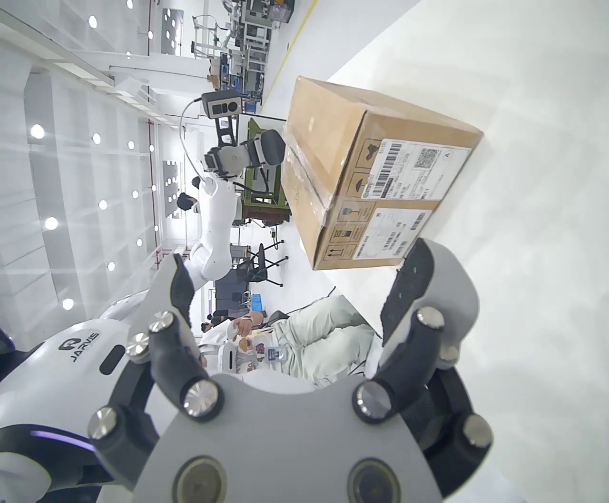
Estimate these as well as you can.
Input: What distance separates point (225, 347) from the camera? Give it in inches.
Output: Roughly 40.9 in.
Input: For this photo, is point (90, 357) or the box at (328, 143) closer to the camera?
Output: Should be the box at (328, 143).
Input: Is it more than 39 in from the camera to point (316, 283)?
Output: Yes.
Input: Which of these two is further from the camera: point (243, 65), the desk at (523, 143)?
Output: Point (243, 65) is more distant.
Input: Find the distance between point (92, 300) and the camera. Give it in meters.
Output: Point (92, 300) sits about 4.375 m away.
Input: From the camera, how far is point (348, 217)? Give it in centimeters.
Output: 30.1 cm or so.
